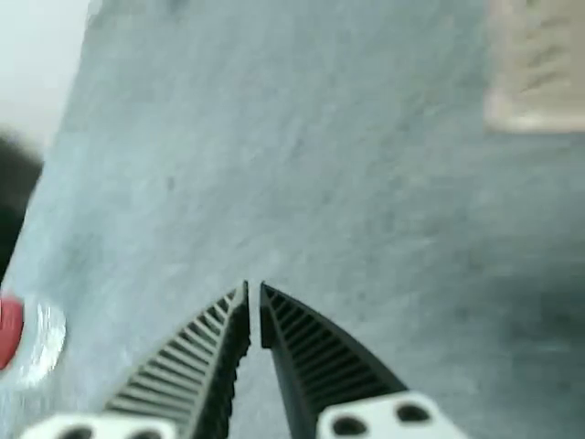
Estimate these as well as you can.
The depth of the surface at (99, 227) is 29.8 cm.
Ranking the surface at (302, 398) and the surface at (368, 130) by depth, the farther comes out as the surface at (368, 130).
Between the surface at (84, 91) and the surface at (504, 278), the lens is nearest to the surface at (504, 278).
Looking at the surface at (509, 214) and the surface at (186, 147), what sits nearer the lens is the surface at (509, 214).
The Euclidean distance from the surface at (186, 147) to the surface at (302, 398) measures 22.8 cm.
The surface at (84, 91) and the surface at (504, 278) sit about 33.3 cm from each other.
